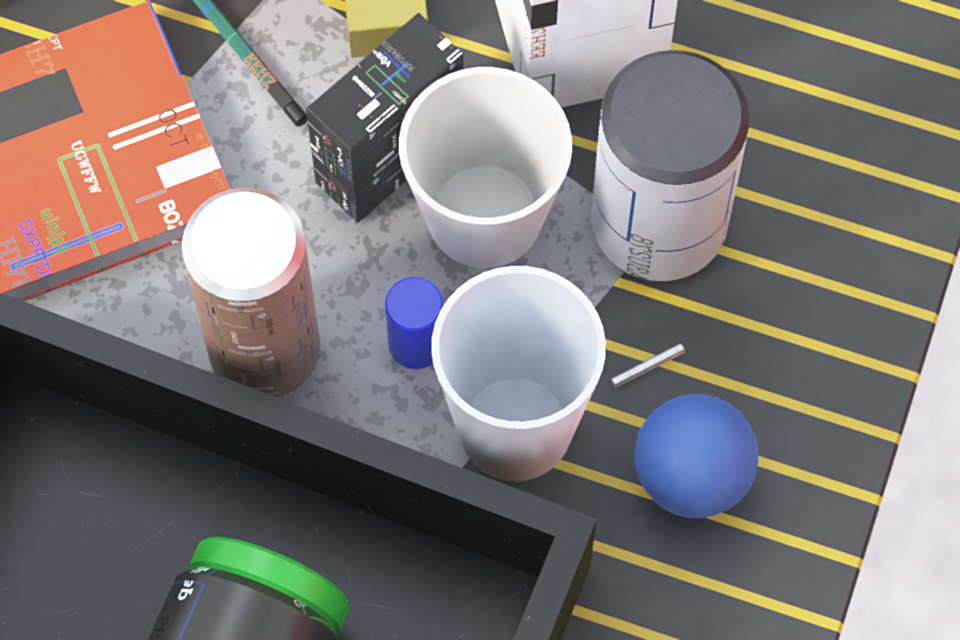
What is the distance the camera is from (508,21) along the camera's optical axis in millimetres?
1365

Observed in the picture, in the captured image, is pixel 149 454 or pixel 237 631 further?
pixel 149 454

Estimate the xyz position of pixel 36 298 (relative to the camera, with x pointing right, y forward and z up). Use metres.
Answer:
(-0.212, 1.340, 0.010)

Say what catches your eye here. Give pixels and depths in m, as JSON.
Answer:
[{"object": "can", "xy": [253, 290], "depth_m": 1.198}]

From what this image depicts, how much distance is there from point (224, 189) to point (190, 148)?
0.090ft

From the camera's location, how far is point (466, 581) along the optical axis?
4.218ft

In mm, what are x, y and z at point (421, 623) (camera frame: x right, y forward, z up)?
(-27, 1278, -139)

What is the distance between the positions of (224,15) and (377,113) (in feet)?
0.479

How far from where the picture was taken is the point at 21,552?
1.290 metres

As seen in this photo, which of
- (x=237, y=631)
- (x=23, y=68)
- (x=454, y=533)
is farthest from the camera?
(x=23, y=68)

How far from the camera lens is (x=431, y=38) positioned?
1.296 metres

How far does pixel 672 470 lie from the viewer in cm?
125.6

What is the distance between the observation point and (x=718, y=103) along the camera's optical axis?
124.3 cm

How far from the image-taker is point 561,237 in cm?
135.2

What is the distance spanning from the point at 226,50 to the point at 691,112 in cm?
26.7

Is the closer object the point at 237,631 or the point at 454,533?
the point at 237,631

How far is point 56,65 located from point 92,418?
0.179 meters

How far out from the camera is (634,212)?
1.273 metres
